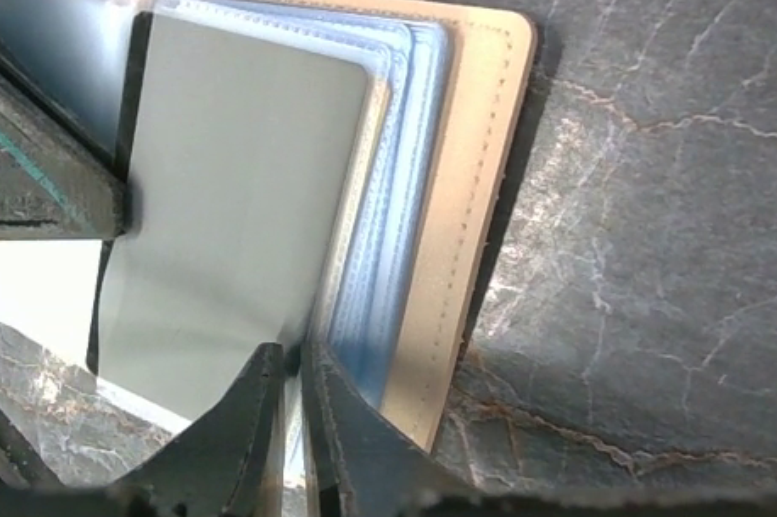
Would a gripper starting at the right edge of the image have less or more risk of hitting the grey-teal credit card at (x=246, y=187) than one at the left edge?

Less.

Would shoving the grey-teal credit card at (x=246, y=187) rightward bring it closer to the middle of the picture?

Yes.

